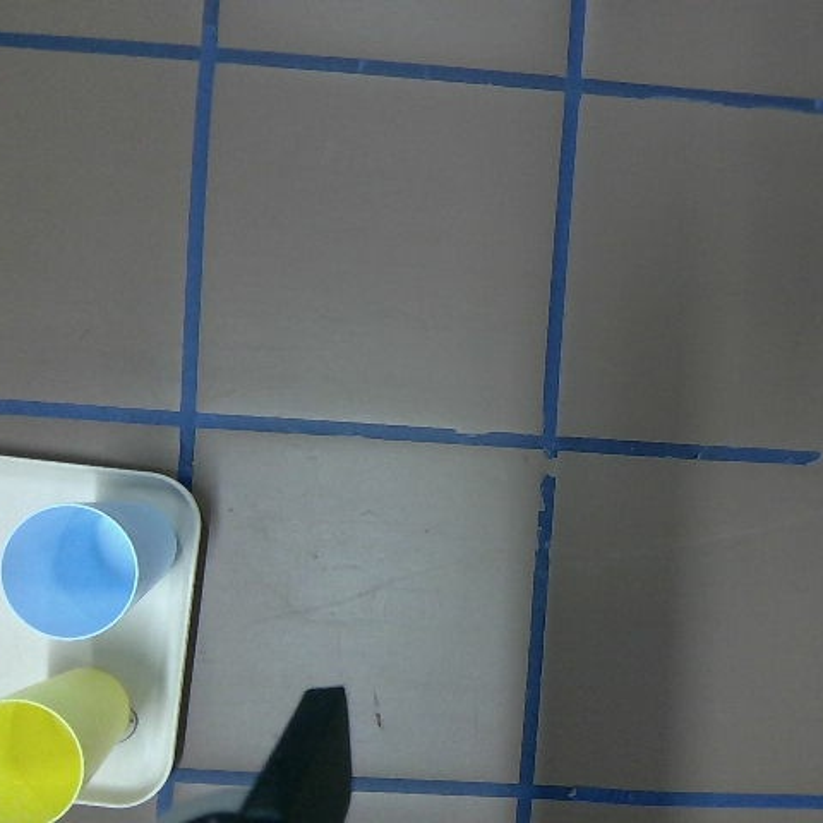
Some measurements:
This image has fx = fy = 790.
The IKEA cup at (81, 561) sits 47 cm from the camera.
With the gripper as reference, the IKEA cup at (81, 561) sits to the left.
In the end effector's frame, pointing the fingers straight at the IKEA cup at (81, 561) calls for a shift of 28 cm left and 6 cm down.
